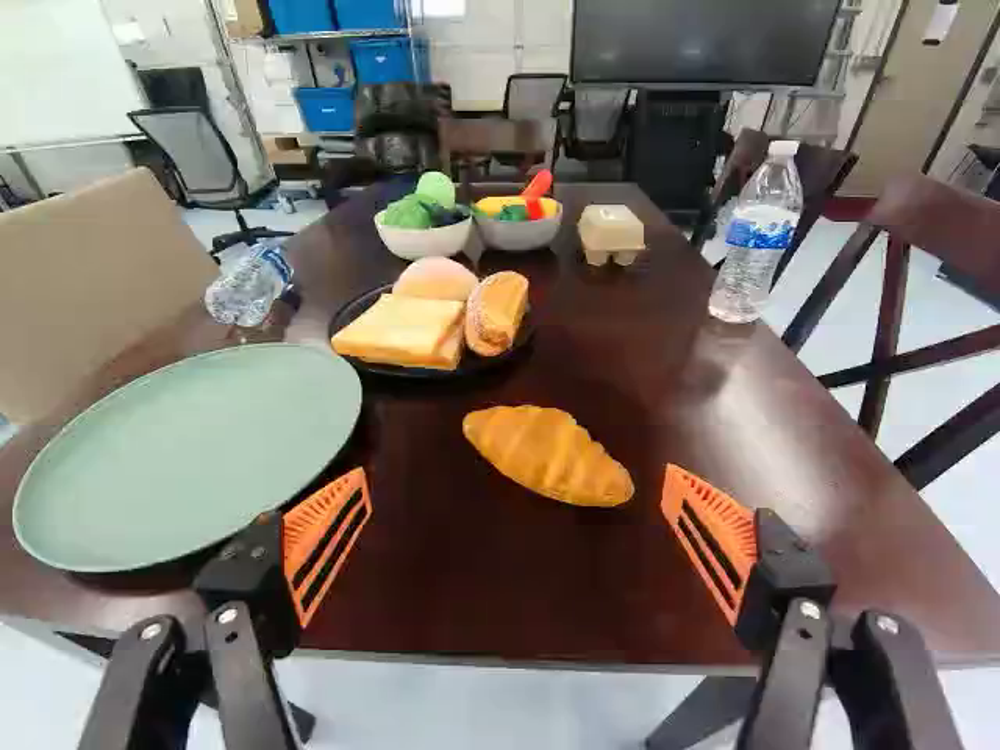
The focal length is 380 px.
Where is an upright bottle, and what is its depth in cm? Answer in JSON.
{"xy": [758, 235], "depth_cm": 41.0}
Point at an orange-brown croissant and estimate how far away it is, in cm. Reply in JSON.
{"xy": [547, 455], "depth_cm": 26.4}
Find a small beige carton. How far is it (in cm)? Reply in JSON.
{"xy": [611, 235], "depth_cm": 59.1}
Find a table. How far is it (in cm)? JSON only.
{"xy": [657, 375], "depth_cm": 39.5}
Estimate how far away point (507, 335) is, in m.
0.389
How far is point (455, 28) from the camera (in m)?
2.795
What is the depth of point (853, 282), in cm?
223.9
